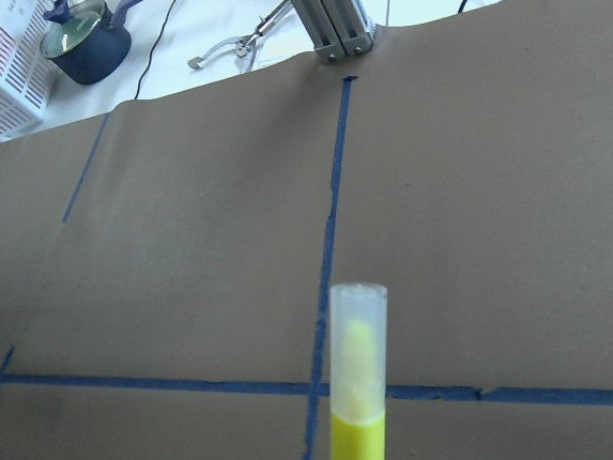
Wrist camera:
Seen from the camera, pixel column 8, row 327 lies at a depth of 609 mm.
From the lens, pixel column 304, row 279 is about 451 mm away.
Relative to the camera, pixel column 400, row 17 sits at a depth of 726 mm.
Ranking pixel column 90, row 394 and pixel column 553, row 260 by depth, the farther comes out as pixel column 90, row 394.
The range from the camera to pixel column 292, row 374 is 410 mm.
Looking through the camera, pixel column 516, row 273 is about 369 mm away.
